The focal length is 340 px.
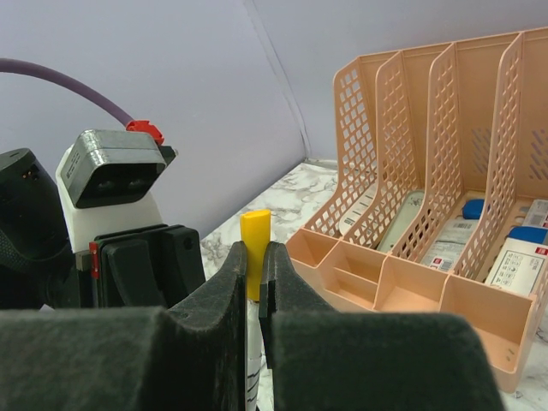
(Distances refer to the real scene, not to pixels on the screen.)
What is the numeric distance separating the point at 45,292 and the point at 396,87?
53.0 centimetres

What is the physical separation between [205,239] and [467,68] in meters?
0.616

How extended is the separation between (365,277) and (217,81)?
54.4 cm

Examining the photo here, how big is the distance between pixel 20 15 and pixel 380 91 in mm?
591

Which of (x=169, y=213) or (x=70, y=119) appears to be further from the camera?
(x=169, y=213)

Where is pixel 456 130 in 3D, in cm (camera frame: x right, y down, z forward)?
(28.2, -11.9, 52.1)

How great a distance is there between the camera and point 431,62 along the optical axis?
1.648 feet

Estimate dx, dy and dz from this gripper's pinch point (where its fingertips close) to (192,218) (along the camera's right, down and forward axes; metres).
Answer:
(-0.196, 0.010, 0.672)

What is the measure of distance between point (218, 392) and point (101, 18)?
738 mm

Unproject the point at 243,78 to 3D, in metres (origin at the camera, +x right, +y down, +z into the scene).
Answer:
(-0.077, -0.309, 0.807)

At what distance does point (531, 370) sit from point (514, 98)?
0.329 m

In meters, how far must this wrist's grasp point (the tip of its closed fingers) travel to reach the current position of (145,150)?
0.088

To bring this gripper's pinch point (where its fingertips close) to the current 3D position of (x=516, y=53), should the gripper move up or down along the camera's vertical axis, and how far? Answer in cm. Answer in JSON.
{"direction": "up", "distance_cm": 20.6}

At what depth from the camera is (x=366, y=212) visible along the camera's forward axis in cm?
53.9

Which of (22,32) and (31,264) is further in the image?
(22,32)

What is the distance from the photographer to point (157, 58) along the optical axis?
684mm

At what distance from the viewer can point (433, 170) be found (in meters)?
0.499

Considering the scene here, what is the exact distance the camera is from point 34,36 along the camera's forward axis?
0.561 meters

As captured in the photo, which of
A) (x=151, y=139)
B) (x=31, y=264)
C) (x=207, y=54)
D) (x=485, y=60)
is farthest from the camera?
(x=207, y=54)

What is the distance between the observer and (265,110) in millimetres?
865

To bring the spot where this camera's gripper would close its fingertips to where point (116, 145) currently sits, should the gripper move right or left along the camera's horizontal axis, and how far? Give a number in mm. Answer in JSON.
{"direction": "left", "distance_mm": 75}

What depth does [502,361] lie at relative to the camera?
0.377 metres

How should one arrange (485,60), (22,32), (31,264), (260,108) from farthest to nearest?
(260,108)
(22,32)
(485,60)
(31,264)

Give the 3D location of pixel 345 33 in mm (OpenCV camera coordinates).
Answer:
(133, -329, 636)

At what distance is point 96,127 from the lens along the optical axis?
0.648 m

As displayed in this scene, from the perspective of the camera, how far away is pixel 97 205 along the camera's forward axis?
188mm

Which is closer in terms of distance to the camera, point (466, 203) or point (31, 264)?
point (31, 264)
